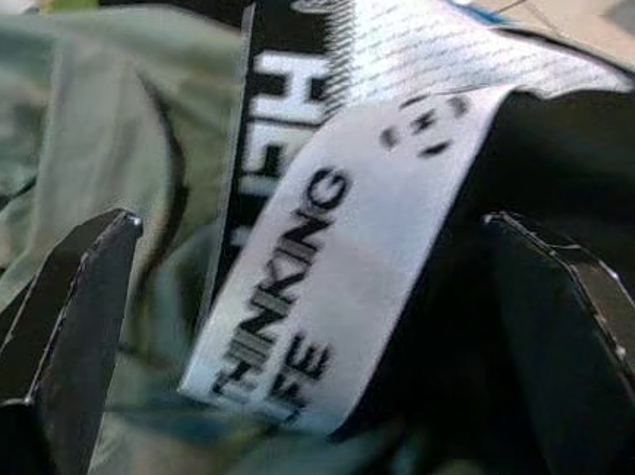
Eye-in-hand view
- What's the actual width across the white lettered waistband at (360, 219)?
- About 34 millimeters.
- At what distance from the camera does the white lettered waistband at (360, 219) appear?
- I'd estimate 120 millimeters.
